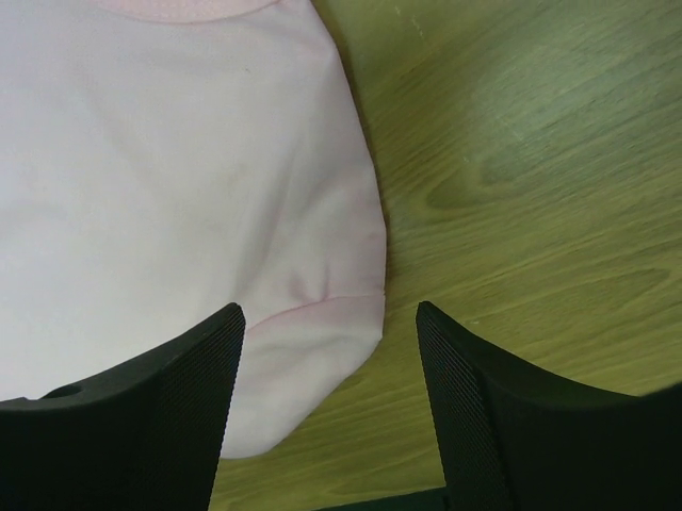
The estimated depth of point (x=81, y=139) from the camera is 0.18 meters.
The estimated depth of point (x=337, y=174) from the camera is 0.17 meters.
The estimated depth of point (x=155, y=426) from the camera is 0.08 meters.
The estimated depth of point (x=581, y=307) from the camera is 0.19 meters.
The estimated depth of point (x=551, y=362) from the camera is 0.21 meters.
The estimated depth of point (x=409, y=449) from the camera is 0.26 meters.
